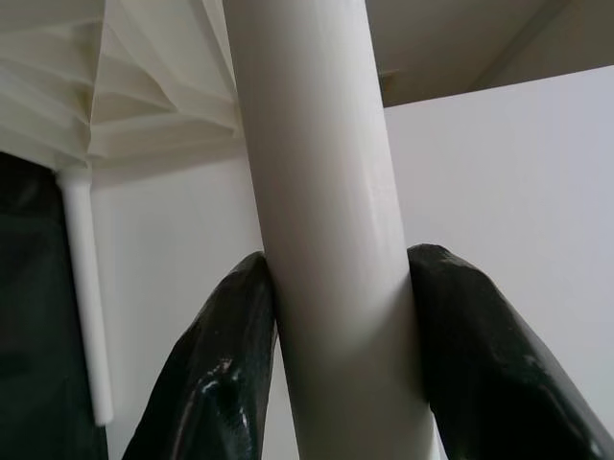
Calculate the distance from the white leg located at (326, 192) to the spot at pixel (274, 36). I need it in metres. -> 0.033 metres
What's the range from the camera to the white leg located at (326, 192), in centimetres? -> 7.7 centimetres
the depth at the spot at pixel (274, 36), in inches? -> 3.1 inches
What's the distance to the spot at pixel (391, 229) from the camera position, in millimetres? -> 81 millimetres
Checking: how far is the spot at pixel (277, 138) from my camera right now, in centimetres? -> 8.0 centimetres
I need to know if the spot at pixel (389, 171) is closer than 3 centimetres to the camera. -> no
